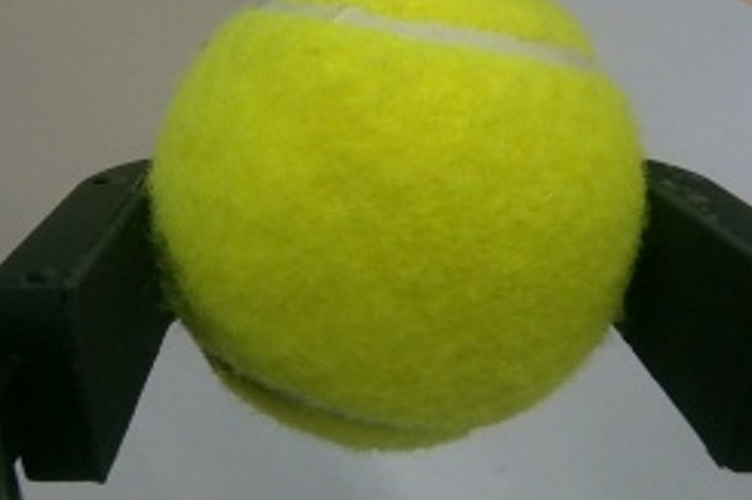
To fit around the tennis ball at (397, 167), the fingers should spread six centimetres.
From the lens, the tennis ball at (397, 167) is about seven centimetres away.
